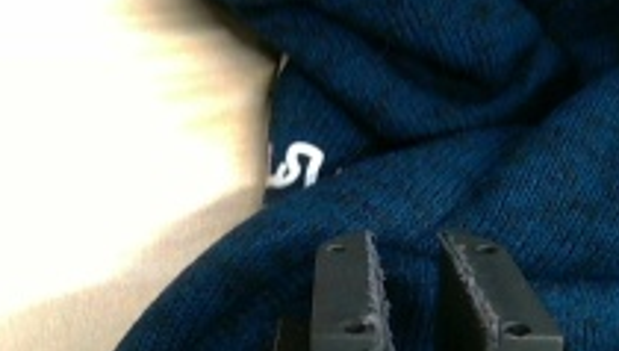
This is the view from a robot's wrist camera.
Based on this photo, what's the distance between point (x=596, y=190) and point (x=148, y=296)?
(A) 9.2 cm (B) 18.6 cm (C) 4.5 cm
A
So how far is point (x=163, y=36) from point (x=576, y=311)?
(A) 20.4 cm (B) 3.2 cm (C) 6.0 cm (D) 11.0 cm
D
What is the true 3D distance from point (x=225, y=340) to point (x=452, y=137)?
(A) 4.3 cm (B) 7.4 cm
B
what is distance of point (x=148, y=296) to the camera
(A) 27.8 cm (B) 12.7 cm
B
